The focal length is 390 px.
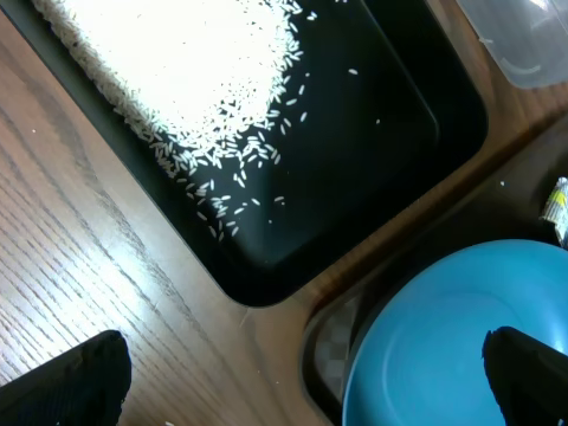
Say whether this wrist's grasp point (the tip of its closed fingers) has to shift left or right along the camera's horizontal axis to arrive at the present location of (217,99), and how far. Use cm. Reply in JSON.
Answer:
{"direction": "left", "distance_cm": 4.5}

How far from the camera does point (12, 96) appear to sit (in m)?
0.226

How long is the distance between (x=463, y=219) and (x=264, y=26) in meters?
0.186

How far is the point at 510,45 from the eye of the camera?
241mm

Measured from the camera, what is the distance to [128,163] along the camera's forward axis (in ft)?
0.693

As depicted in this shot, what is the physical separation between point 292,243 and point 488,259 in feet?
0.430

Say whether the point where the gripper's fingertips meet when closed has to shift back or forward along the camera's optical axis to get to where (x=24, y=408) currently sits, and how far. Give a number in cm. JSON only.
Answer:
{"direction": "back", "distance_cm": 2.6}

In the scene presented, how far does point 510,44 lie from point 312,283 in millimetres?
203

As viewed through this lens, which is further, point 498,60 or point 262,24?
point 498,60

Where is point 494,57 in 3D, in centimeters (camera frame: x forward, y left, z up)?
(26.0, -14.8, 10.9)

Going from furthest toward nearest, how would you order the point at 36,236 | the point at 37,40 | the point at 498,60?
1. the point at 498,60
2. the point at 36,236
3. the point at 37,40

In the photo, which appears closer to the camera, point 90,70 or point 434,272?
point 90,70

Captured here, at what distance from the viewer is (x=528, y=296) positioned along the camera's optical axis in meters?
0.268

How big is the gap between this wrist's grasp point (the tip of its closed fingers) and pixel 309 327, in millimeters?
169

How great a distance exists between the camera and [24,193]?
0.758 ft

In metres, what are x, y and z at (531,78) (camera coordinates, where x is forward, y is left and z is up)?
(0.247, -0.166, 0.090)

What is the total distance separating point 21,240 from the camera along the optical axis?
0.765ft

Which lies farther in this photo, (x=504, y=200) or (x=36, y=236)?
(x=504, y=200)

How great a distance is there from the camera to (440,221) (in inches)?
10.37

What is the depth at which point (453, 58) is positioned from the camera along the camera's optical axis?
0.217 m

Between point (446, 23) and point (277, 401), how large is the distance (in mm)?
283

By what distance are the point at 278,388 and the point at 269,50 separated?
221mm

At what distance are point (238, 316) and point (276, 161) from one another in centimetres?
10.4

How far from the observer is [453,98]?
0.770 feet

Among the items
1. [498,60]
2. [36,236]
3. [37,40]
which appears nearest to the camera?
[37,40]

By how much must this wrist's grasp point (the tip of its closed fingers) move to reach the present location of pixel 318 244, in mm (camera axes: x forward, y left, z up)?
(157, -19, 13)

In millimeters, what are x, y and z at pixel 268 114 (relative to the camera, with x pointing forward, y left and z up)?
(241, 10, 62)
